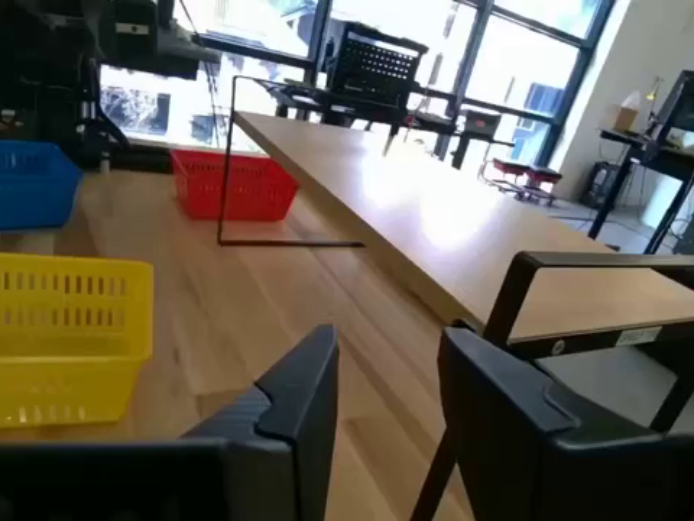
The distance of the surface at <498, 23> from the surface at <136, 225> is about 12 ft.
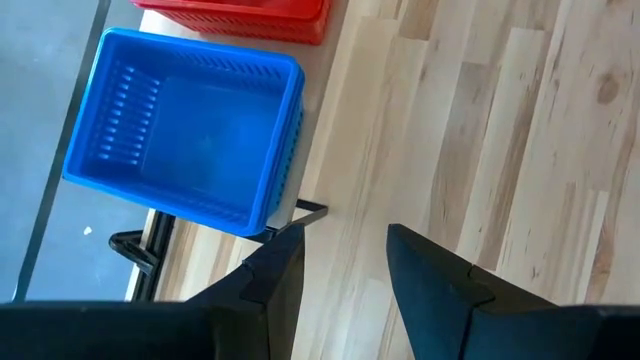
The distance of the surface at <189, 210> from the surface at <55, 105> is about 6 ft.
